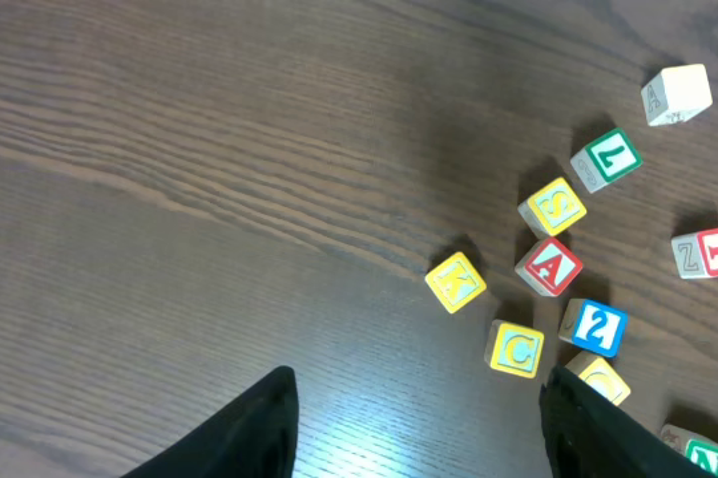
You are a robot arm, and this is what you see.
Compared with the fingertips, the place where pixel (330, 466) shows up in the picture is lower.
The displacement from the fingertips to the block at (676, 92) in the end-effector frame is 18 centimetres to the right, 3 centimetres up and 24 centimetres forward.
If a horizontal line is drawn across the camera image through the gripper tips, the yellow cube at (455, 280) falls above it.
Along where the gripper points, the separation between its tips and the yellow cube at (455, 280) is 17 centimetres.
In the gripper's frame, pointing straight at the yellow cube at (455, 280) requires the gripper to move down.
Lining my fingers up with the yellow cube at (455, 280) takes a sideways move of 3 centimetres to the right.
